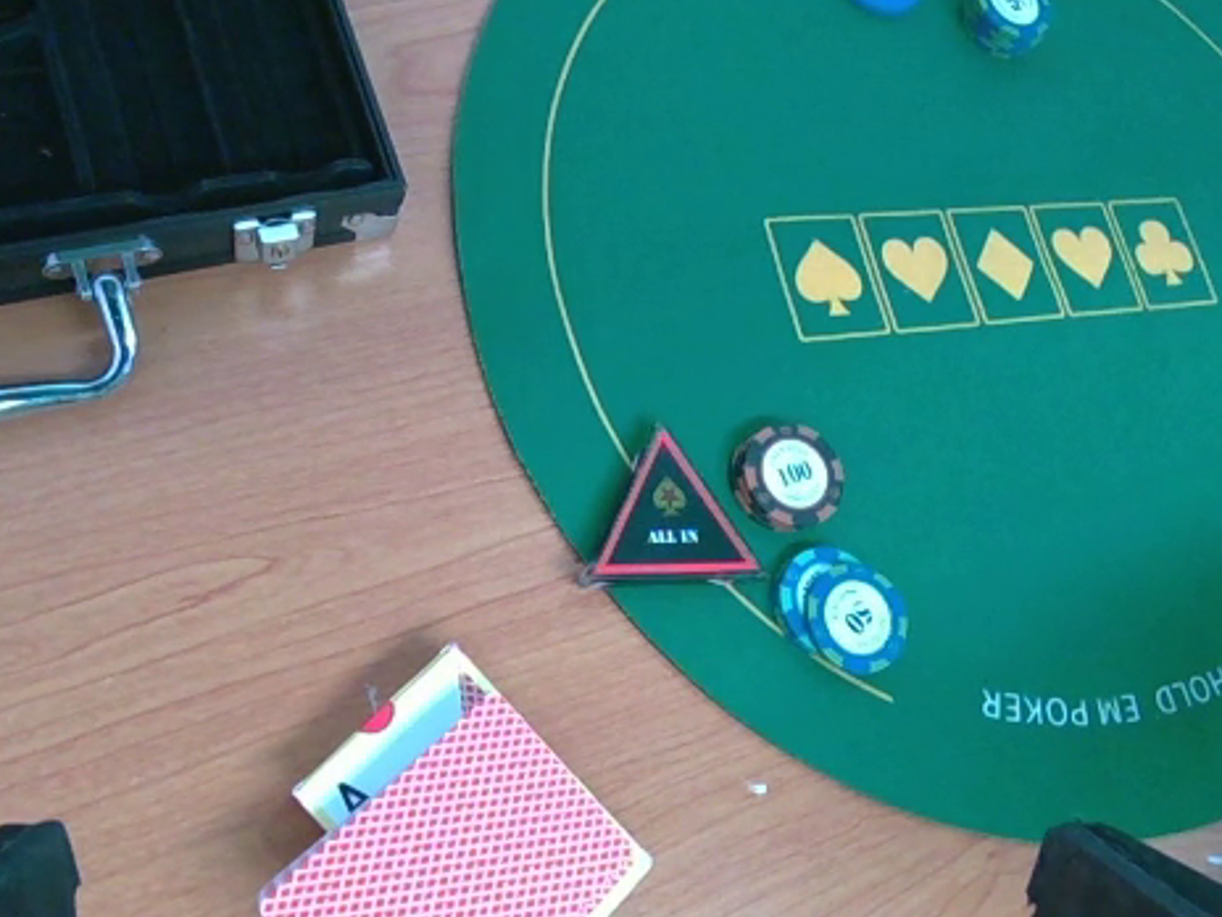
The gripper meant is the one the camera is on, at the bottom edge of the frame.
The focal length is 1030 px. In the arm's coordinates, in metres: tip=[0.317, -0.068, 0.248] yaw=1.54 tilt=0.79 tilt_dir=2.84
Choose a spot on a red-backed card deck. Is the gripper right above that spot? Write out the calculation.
Red-backed card deck: at (464, 881)
Going straight down, the gripper lands at: (357, 864)
Gap right in the picture ~ 0.031 m
Gap up in the picture ~ -0.005 m
Picture right, in the arm's axes = (cos(yaw), sin(yaw)) = (cos(1.54), sin(1.54)) = (0.031, 1.000)
Picture up, in the arm's axes = (-sin(yaw), cos(yaw)) = (-1.000, 0.031)
Move = gap right * picture right + gap up * picture up = 0.031 * (0.031, 1.000) + (-0.005) * (-1.000, 0.031) = (0.006, 0.031) m
Target = tip + move = (0.317, -0.068) + (0.006, 0.031) = (0.323, -0.037) m
Length of the move = sqrt(0.006**2 + 0.031**2) = 0.032 m
Lined up (within 0.02 m)? 0.032 >= 0.02, so no
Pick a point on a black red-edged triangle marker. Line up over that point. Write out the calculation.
Black red-edged triangle marker: at (670, 536)
Going straight down, the gripper lands at: (357, 864)
Gap right in the picture ~ 0.103 m
Gap up in the picture ~ 0.108 m
Picture right, in the arm's axes = (cos(yaw), sin(yaw)) = (cos(1.54), sin(1.54)) = (0.031, 1.000)
Picture up, in the arm's axes = (-sin(yaw), cos(yaw)) = (-1.000, 0.031)
Move = gap right * picture right + gap up * picture up = 0.103 * (0.031, 1.000) + 0.108 * (-1.000, 0.031) = (-0.105, 0.106) m
Target = tip + move = (0.317, -0.068) + (-0.105, 0.106) = (0.212, 0.038) m
Length of the move = sqrt((-0.105)**2 + 0.106**2) = 0.149 m
Lined up already (within 0.02 m)? 0.149 >= 0.02, so no
